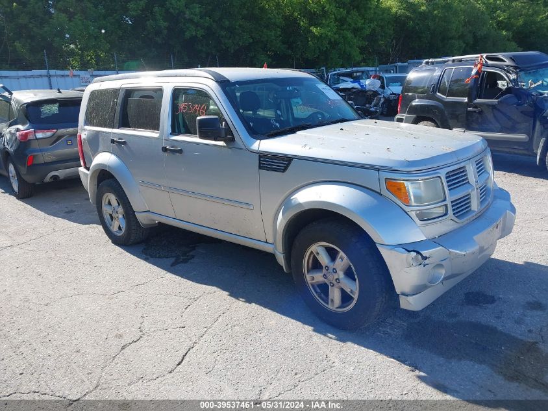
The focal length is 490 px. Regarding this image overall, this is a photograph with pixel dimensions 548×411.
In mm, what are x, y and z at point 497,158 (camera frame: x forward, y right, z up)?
(9896, 4496, 940)

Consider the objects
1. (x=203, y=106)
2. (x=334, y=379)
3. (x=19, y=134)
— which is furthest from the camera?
(x=19, y=134)

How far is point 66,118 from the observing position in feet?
26.9

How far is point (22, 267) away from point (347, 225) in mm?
3766

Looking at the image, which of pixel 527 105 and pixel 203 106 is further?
pixel 527 105

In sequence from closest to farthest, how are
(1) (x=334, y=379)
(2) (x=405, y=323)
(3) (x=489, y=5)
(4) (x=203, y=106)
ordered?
(1) (x=334, y=379) < (2) (x=405, y=323) < (4) (x=203, y=106) < (3) (x=489, y=5)

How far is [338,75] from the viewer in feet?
65.6

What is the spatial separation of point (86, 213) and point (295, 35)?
979 inches

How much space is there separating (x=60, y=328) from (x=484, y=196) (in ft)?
11.9

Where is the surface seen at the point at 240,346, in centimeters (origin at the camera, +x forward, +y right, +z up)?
(365, -25, -104)

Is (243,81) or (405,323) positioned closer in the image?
(405,323)

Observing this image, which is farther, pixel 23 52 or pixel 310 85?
pixel 23 52

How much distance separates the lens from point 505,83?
868 cm

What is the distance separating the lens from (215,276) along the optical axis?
4.88 metres

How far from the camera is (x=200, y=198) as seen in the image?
459cm

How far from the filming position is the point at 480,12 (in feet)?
129

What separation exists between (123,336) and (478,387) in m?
2.60

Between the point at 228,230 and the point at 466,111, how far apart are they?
6155 mm

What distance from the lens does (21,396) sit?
10.6ft

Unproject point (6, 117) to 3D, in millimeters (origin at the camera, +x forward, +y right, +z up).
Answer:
(9034, -4900, 1619)

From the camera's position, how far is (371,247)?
349cm

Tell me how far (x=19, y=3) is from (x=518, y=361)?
26174 mm

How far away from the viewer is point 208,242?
5852mm
